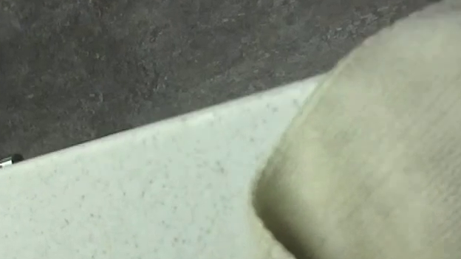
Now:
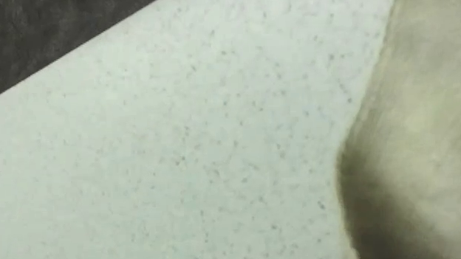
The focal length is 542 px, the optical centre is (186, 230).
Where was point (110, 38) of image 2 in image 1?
out of view
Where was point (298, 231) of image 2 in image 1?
out of view
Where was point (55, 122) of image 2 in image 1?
out of view
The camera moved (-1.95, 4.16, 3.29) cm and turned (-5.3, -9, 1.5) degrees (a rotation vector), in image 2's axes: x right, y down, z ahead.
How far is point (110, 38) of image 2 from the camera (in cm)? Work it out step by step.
Same point in image 1: out of view, so can't triangulate
Estimated depth ≈ 27.2 cm
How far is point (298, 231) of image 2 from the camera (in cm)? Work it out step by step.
Same point in image 1: out of view, so can't triangulate
Estimated depth ≈ 21.8 cm
